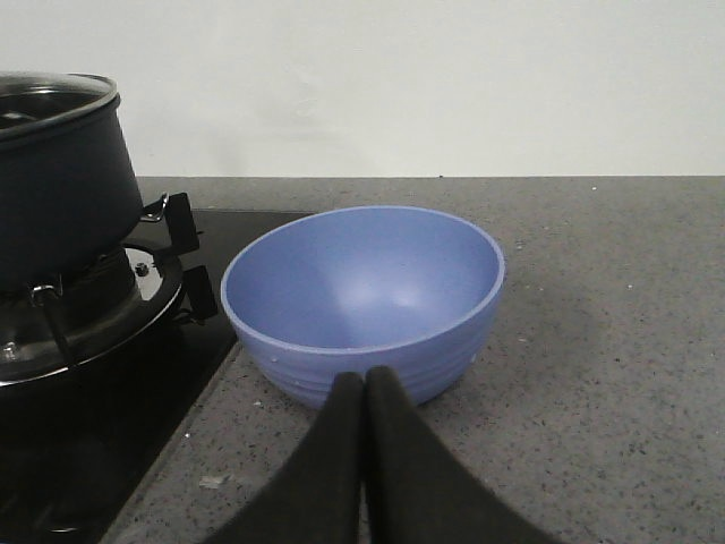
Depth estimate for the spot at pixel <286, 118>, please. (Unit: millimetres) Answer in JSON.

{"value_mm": 589}

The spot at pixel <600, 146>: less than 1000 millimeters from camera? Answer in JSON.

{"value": true}

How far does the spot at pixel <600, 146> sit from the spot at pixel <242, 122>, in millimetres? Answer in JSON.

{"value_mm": 369}

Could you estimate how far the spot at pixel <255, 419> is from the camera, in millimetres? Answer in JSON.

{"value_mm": 302}

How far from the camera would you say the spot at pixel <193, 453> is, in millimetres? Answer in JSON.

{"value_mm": 285}

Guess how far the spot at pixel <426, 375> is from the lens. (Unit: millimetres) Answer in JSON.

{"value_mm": 249}

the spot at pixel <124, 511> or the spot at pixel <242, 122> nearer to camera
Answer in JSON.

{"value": "spot at pixel <124, 511>"}

